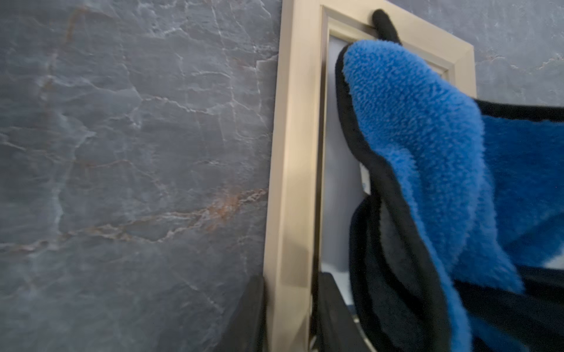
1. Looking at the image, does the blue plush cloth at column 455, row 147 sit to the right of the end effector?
Yes
